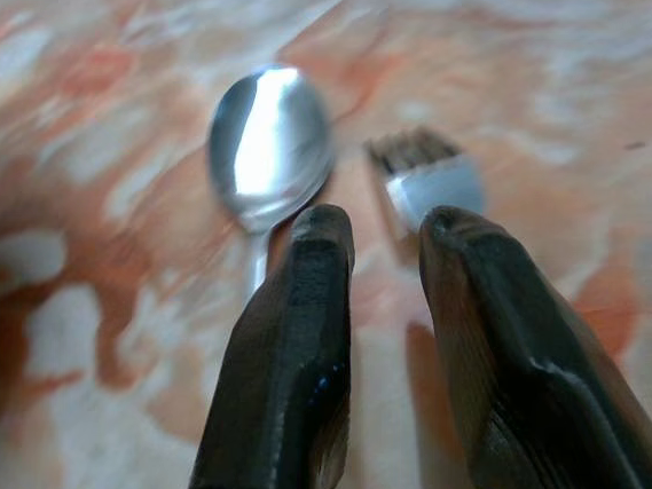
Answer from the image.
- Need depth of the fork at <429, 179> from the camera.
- 13.1 cm
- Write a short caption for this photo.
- A dark two-fingered gripper reaches toward shiny metal cutlery on a marbled surface.
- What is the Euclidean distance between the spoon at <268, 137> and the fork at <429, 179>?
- 4.7 cm
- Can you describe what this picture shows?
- Two dark gripper fingers point toward a metal spoon on the left and a metal fork on the right, both lying on a surface with a blurry orange, brown and white marbled pattern.
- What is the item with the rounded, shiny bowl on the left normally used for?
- Scooping, stirring or eating food
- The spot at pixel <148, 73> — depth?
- 20.0 cm
